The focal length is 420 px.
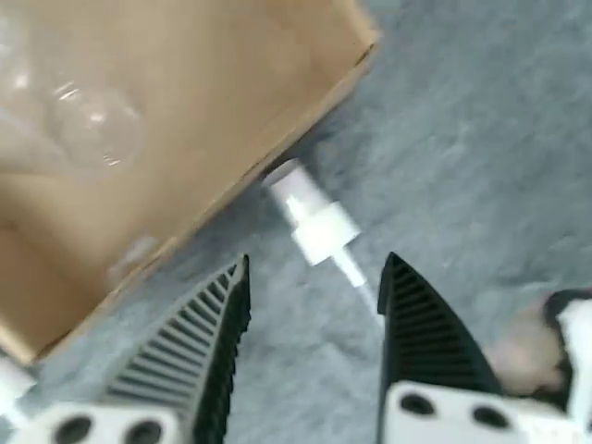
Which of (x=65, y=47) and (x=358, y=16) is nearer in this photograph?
(x=358, y=16)

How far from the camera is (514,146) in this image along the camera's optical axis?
0.189 metres

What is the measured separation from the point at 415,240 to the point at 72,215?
151 mm

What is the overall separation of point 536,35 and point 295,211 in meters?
0.135

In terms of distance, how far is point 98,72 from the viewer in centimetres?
18.4

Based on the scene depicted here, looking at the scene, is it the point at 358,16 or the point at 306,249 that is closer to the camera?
the point at 358,16

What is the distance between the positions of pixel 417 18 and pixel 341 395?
17.0 centimetres

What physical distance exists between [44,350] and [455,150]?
0.585ft

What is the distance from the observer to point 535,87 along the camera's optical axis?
0.189 m

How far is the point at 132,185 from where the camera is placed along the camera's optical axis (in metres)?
0.184

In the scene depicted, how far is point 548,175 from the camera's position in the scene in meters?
0.190

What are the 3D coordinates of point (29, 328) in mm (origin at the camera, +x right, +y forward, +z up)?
(-88, 139, -34)

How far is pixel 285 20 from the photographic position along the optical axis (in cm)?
18.1

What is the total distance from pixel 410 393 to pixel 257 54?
0.158m

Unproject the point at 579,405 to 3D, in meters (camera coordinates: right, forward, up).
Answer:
(0.118, 0.172, -0.075)

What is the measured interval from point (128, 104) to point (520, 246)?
186 mm

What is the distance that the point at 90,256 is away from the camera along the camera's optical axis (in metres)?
0.182

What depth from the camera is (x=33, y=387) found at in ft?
0.597

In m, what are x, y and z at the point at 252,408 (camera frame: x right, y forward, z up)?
(-0.019, 0.183, -0.080)

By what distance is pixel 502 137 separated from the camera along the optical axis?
7.42 inches

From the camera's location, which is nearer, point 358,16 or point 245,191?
point 358,16
